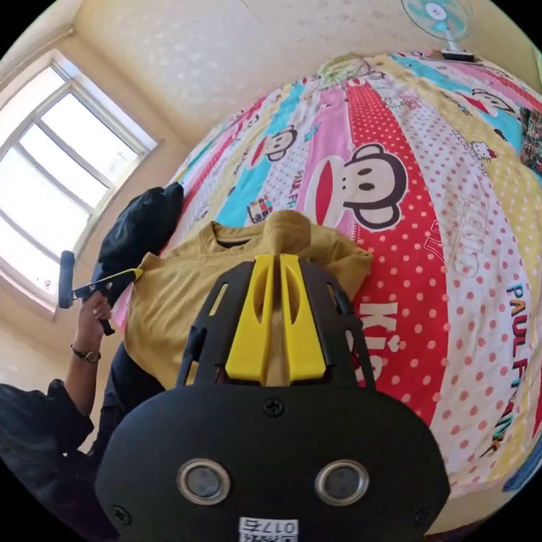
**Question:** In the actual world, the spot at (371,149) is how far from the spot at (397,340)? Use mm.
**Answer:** 331 millimetres

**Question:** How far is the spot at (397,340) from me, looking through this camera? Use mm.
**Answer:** 146 millimetres

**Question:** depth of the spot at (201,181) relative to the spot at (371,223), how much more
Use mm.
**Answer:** 487 millimetres

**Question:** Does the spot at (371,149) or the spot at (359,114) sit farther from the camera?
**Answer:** the spot at (359,114)

